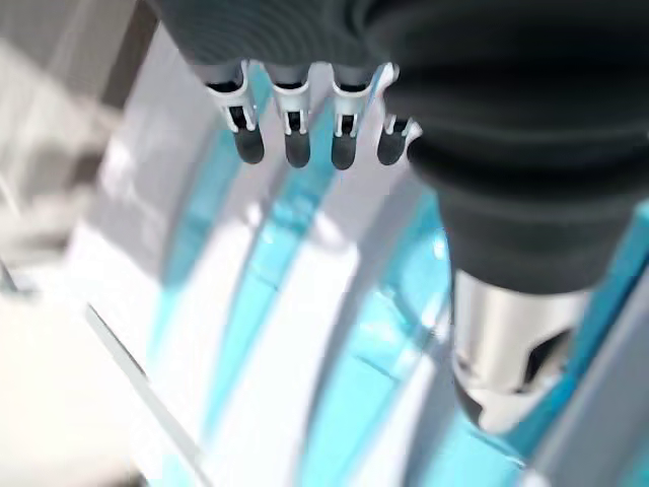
- Estimate how far from the lens point [327, 170] is. Use cm. Number only.
= 23.2
- How far is point [572, 387] from where the picture was taken (cm)? Number only.
= 14.6
- between point [444, 362] and point [326, 80] which is further from camera
= point [326, 80]
- Tell me how far into the scene point [442, 347] sits, measured from the camera. Use cm. Number only.
= 17.5
- Is point [593, 318] out past 8 centimeters from the camera? (yes/no)
= Yes.
- Determine whether point [561, 397] is positioned at a distance of less than 30 centimeters from the camera. (yes/no)
= Yes.
